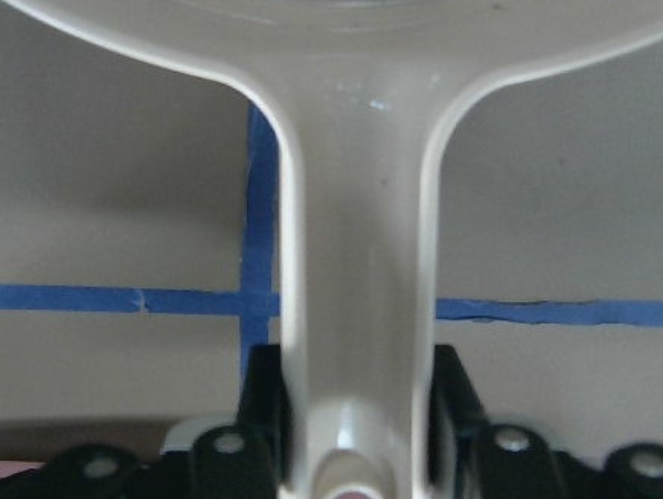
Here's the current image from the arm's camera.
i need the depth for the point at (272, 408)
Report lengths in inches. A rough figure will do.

5

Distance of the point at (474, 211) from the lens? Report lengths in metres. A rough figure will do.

0.24

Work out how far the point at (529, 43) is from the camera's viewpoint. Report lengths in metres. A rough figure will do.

0.14

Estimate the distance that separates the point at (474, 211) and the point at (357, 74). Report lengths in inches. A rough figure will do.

4

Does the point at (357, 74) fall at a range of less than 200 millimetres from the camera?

yes

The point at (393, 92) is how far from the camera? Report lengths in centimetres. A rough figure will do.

14

